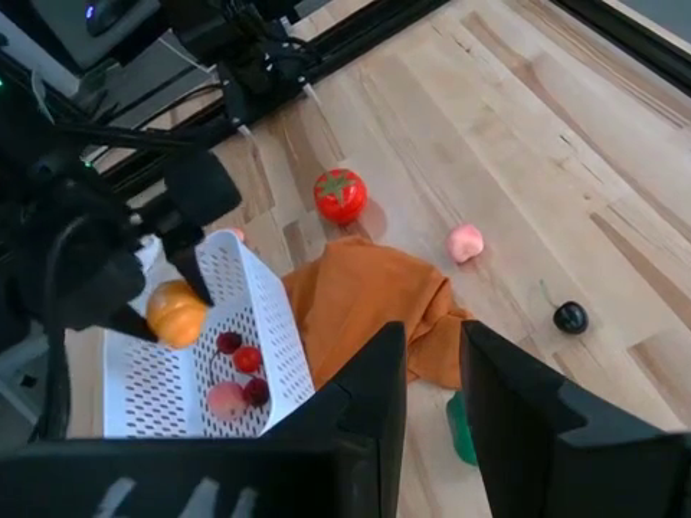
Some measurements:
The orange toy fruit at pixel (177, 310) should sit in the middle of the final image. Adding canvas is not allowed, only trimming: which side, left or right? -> right
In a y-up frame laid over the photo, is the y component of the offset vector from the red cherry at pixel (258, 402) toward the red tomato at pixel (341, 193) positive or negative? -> positive
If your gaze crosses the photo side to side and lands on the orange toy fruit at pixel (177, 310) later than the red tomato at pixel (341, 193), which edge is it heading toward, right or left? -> left
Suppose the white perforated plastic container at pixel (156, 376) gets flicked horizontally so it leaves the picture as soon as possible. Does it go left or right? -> left
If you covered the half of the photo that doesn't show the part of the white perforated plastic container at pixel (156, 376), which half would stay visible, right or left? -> left
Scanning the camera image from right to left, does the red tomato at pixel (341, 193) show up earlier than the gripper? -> no
